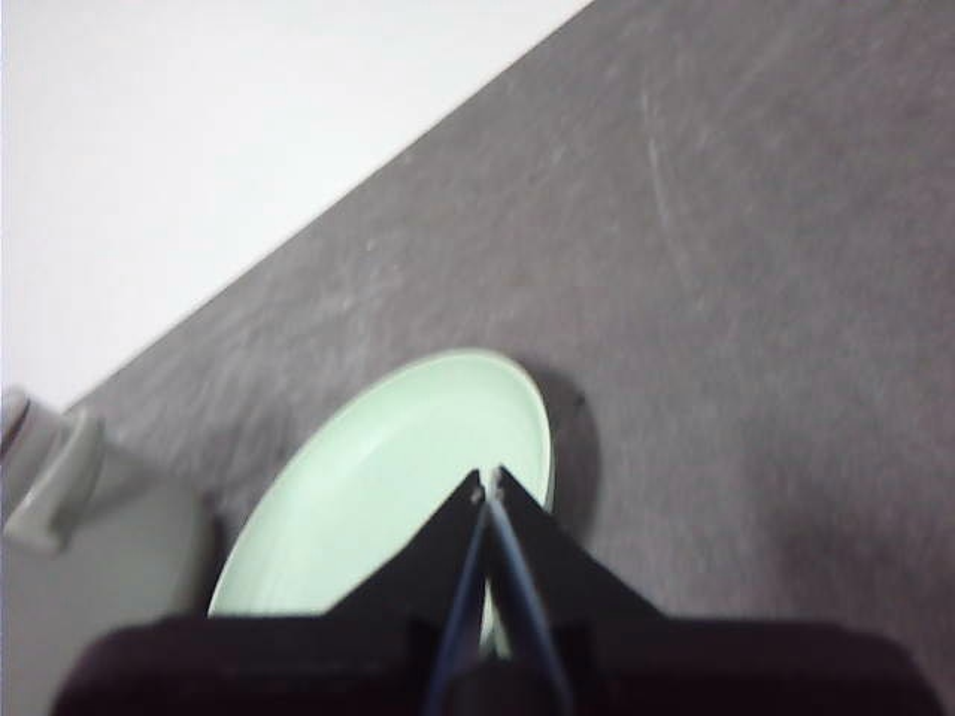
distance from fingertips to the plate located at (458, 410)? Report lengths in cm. 20.7 centimeters.
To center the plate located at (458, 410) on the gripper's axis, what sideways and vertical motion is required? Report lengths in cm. Left by 1.5 centimeters, down by 7.7 centimeters.
